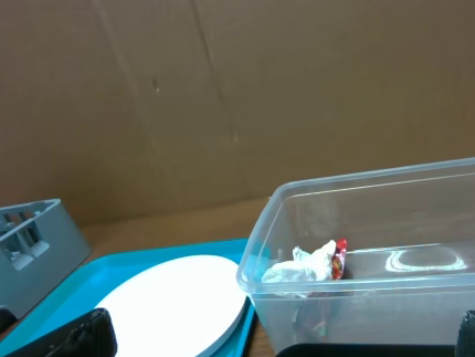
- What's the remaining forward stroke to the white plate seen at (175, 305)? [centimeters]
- 25.3 centimeters
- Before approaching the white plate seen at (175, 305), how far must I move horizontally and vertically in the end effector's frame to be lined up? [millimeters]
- 128 millimeters left, then 216 millimeters down
